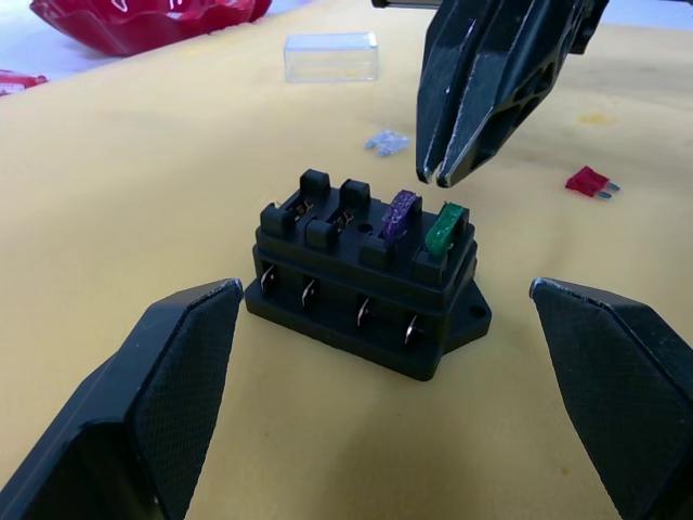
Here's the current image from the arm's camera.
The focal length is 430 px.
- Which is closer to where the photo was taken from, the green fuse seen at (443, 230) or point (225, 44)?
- Should be the green fuse seen at (443, 230).
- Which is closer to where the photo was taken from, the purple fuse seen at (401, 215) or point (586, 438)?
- Should be point (586, 438).
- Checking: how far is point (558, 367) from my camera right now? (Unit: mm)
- It's roughly 92 mm from the lens.
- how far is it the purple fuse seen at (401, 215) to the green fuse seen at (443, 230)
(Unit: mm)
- They're about 14 mm apart.
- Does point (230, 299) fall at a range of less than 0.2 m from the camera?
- yep
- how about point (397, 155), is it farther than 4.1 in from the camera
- yep
